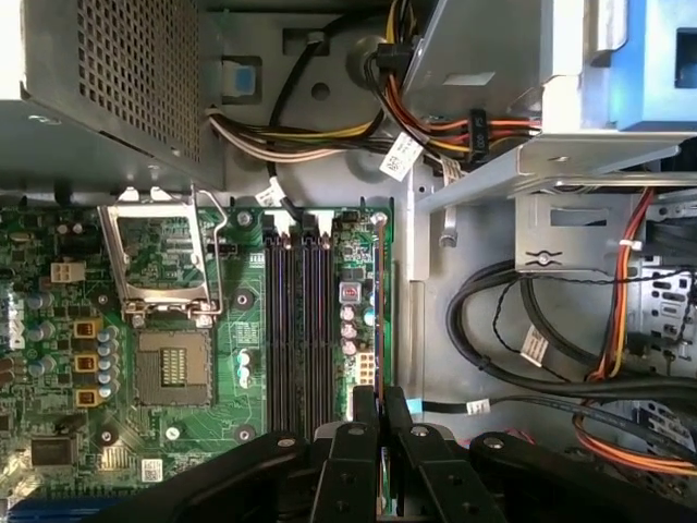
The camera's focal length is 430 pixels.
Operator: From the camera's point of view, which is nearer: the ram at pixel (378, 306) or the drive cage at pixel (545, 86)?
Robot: the drive cage
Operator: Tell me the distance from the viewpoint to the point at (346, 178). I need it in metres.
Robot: 0.241 m
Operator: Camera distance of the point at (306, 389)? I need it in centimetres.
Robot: 23.0 cm
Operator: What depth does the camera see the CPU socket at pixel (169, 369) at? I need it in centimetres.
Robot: 23.2 cm
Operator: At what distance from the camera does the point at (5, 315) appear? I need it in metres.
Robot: 0.229 m
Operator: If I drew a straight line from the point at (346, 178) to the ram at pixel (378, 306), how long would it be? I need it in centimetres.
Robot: 7.4 cm
